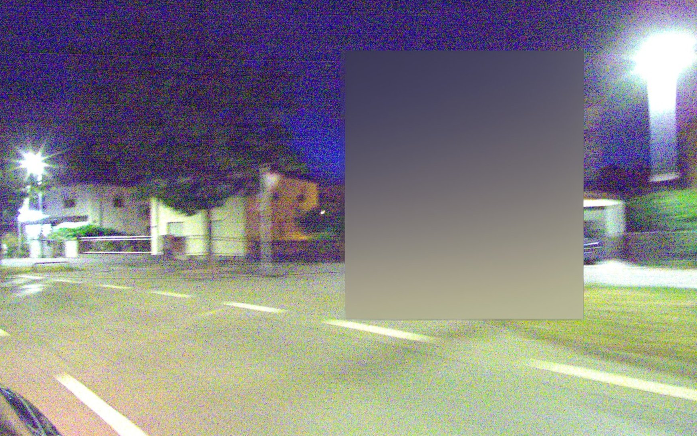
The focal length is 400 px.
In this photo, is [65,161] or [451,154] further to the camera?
[65,161]

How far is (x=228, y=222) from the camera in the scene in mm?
27866

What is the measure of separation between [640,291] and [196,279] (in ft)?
38.1

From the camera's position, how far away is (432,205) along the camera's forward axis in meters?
19.1

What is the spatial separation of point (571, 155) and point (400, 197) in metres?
12.2

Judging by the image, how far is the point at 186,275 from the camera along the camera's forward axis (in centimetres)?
1381

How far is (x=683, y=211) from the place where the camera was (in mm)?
12995

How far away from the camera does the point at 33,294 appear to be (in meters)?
10.1

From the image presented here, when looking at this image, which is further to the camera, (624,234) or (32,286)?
(624,234)

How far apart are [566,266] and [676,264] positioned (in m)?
2.94

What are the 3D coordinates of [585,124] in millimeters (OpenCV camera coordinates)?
(4483, -1721, 7527)

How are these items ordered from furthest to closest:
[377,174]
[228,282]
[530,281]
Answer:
1. [377,174]
2. [228,282]
3. [530,281]

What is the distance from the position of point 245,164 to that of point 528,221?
470 inches

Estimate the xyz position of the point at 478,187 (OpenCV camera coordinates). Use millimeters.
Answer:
(4974, -1132, 15224)

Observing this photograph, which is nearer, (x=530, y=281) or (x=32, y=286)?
(x=530, y=281)

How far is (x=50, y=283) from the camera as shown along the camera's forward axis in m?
12.9

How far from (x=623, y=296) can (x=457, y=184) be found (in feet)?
41.6

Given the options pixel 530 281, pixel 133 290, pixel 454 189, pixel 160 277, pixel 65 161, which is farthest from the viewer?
pixel 65 161

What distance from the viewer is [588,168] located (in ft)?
24.3

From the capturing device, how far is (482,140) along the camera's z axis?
59.6 feet

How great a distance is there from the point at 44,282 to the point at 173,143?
6.05 m

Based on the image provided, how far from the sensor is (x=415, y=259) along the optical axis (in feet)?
49.2

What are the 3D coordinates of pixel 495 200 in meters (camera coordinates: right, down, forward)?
(5.33, -0.61, 14.40)
